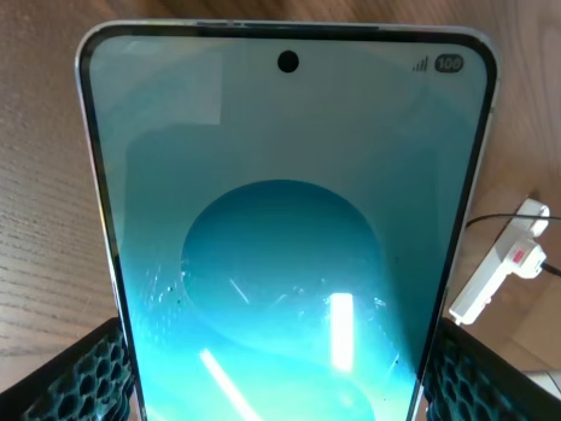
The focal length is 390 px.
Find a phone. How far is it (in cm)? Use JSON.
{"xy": [287, 133], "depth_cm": 6.8}
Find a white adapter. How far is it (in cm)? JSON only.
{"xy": [515, 256], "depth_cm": 53.8}
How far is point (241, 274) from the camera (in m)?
0.081
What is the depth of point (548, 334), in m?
0.788
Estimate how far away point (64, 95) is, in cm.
18.2
